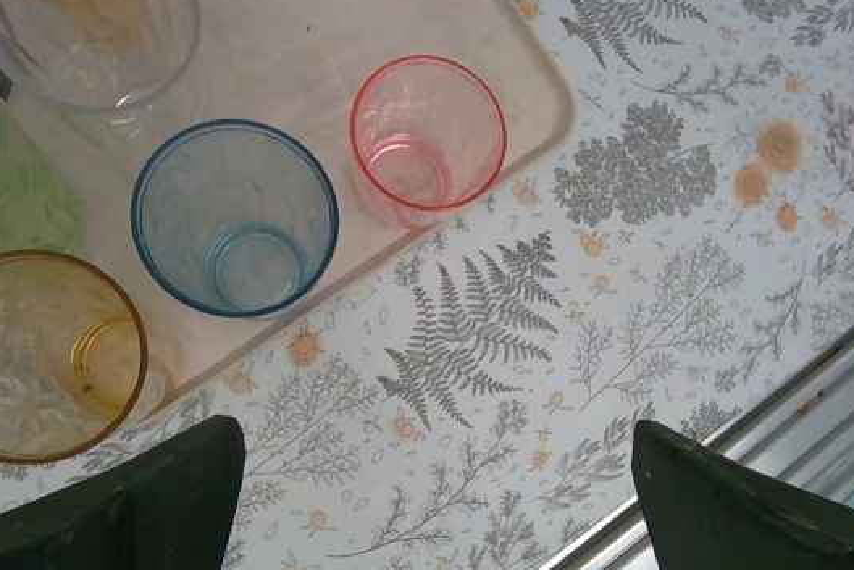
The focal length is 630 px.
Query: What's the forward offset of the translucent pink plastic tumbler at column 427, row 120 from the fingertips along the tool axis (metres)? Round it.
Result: Looking down the gripper's axis, the fingertips are behind the translucent pink plastic tumbler at column 427, row 120 by 0.29 metres.
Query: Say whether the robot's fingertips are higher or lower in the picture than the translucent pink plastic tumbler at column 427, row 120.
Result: In the picture, the robot's fingertips appear lower than the translucent pink plastic tumbler at column 427, row 120.
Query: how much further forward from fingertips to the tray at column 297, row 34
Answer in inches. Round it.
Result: The approach-axis offset between the TCP and the tray at column 297, row 34 is 13 inches.
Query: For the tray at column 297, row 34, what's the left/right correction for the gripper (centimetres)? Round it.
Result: The left-right offset of the tray at column 297, row 34 with respect to the end effector is 9 centimetres left.
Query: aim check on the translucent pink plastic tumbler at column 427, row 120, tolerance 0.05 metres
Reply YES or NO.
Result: NO
